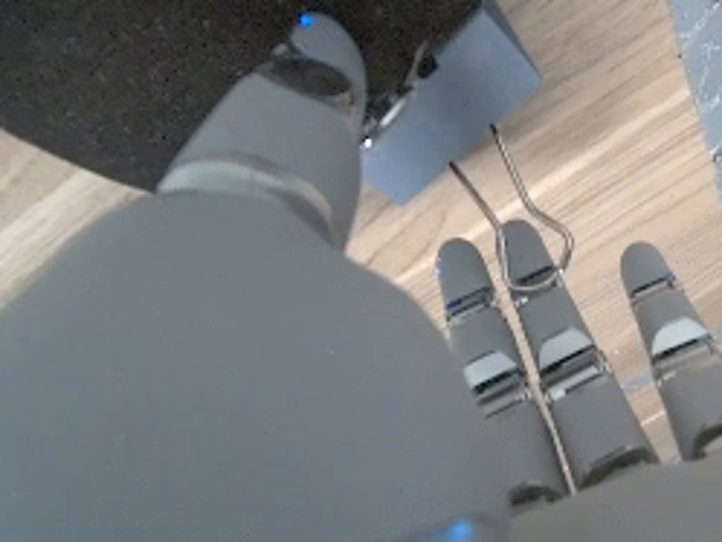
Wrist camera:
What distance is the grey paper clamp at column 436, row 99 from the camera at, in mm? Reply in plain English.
The range from the camera to the grey paper clamp at column 436, row 99 is 159 millimeters.
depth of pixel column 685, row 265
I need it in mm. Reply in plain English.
The range from the camera to pixel column 685, row 265 is 313 millimeters.
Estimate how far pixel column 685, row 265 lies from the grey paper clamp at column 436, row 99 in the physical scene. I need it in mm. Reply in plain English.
A string stretched from the grey paper clamp at column 436, row 99 to pixel column 685, row 265 would measure 218 millimeters.
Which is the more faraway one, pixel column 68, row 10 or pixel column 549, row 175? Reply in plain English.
Between pixel column 68, row 10 and pixel column 549, row 175, the object deeper in the scene is pixel column 549, row 175.
